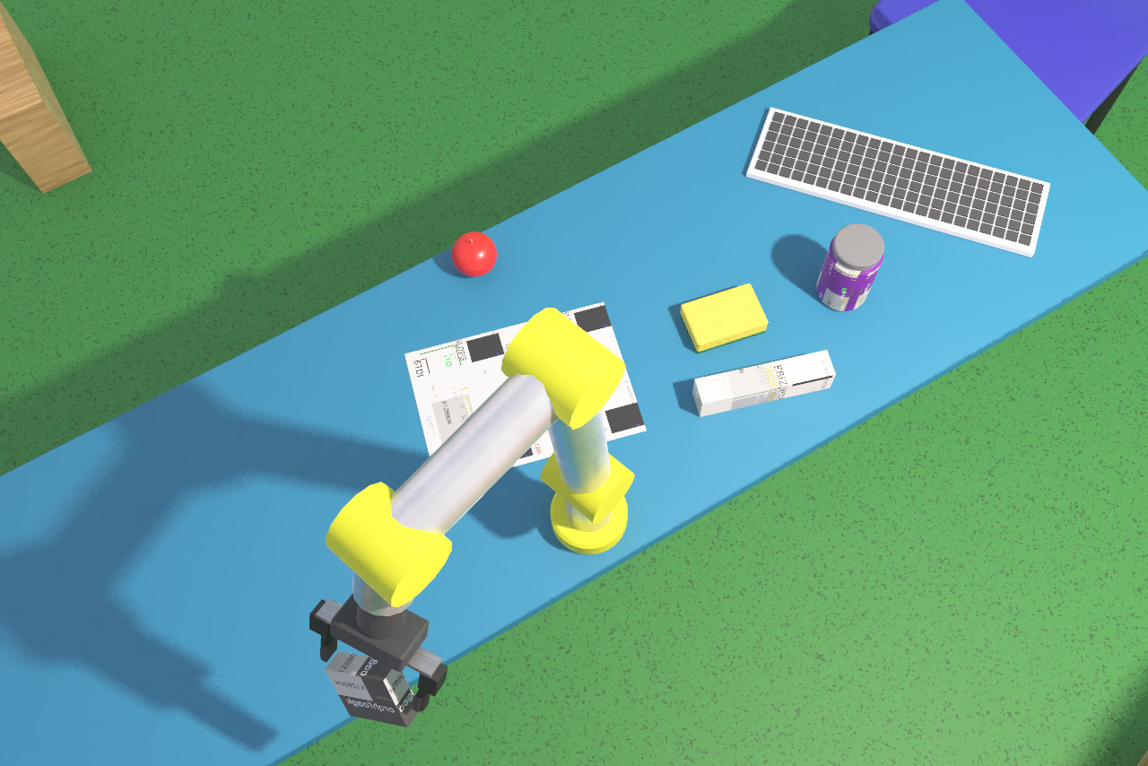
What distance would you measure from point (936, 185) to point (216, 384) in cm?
109.7

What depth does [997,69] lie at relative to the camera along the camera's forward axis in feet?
5.922

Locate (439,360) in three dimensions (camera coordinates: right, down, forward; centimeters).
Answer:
(-19.1, -3.3, 161.9)

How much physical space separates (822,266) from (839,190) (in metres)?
0.169

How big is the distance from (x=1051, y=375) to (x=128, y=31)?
228.0 centimetres

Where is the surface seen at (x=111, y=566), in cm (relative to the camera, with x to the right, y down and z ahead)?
(-61.4, 24.3, 150.6)

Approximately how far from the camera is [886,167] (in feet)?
5.623

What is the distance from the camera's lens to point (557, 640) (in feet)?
7.011

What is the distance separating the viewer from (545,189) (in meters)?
2.554

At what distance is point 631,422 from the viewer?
157.1 cm

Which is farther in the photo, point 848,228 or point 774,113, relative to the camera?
point 774,113

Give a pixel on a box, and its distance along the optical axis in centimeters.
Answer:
(763, 383), 154.0 centimeters

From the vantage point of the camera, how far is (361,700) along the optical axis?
3.913 ft

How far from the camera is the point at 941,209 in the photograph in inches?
66.21

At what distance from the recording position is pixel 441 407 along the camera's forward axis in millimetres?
1588

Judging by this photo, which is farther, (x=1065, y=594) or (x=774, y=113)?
(x=1065, y=594)

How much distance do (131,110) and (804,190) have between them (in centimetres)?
173.0

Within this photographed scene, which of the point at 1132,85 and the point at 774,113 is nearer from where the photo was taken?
the point at 774,113
